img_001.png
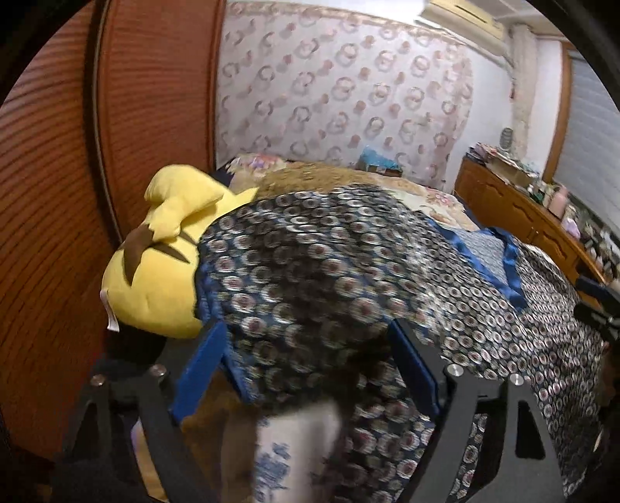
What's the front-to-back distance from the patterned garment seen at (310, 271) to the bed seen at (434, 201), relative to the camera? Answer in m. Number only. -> 1.08
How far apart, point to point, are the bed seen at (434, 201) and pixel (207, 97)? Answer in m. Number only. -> 1.33
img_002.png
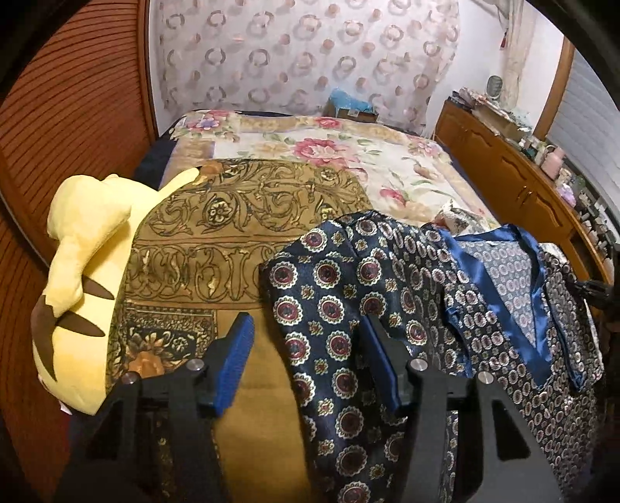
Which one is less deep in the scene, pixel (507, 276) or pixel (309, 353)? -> pixel (309, 353)
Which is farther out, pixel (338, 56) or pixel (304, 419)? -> pixel (338, 56)
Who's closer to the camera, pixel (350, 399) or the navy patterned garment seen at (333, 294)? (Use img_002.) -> pixel (350, 399)
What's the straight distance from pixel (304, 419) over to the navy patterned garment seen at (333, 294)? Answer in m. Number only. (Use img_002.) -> 0.06
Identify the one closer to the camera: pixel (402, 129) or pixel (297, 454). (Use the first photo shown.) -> pixel (297, 454)
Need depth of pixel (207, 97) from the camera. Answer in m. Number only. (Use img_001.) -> 0.85
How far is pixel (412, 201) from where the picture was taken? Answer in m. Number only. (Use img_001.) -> 1.17
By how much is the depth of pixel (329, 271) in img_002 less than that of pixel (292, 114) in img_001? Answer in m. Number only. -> 1.61
